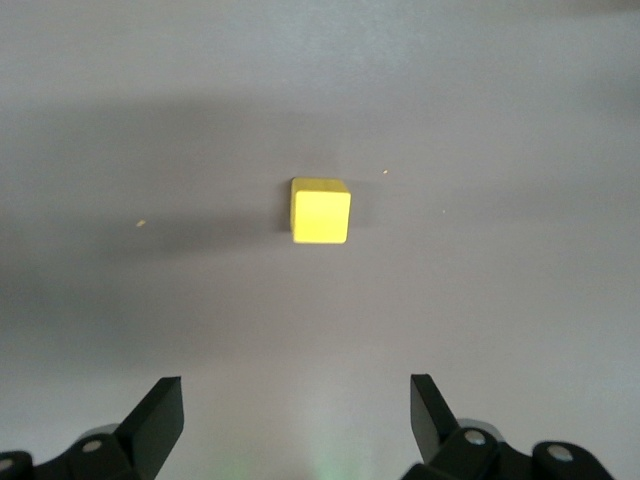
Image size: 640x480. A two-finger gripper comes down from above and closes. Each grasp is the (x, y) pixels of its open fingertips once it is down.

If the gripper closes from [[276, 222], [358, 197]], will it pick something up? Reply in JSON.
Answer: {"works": true}

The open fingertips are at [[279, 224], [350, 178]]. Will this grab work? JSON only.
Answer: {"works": true}

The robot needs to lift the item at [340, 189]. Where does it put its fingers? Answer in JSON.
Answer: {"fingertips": [[281, 206], [353, 208]]}

